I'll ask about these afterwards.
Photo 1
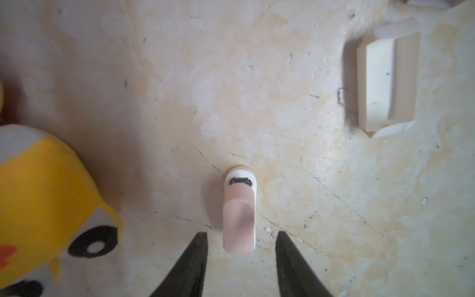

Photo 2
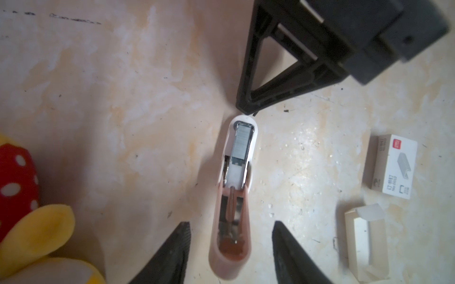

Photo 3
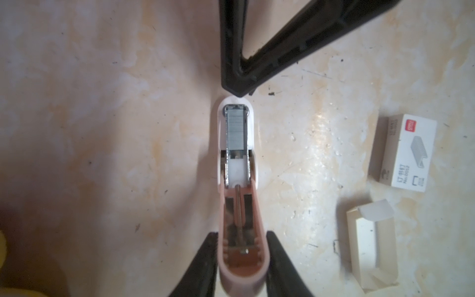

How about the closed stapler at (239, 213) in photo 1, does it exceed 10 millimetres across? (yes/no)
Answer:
yes
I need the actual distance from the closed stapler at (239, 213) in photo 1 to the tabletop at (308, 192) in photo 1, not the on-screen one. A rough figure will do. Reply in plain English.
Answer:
It comes to 73 millimetres.
